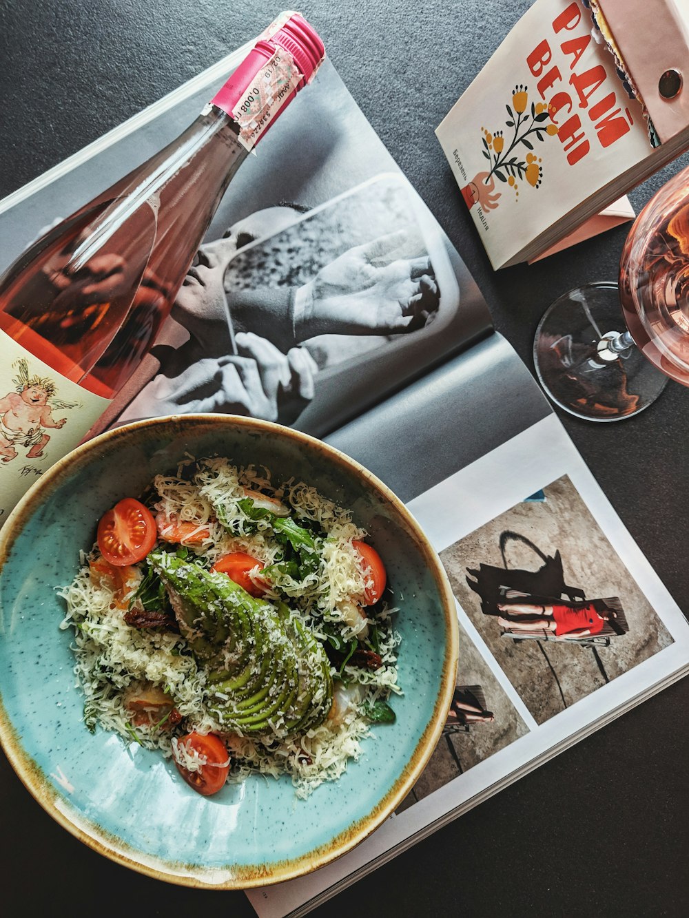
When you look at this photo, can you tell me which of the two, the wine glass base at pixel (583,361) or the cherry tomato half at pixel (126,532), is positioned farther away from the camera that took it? wine glass base
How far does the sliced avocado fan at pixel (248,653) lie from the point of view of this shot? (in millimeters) 387
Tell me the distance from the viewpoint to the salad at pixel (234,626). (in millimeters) 385
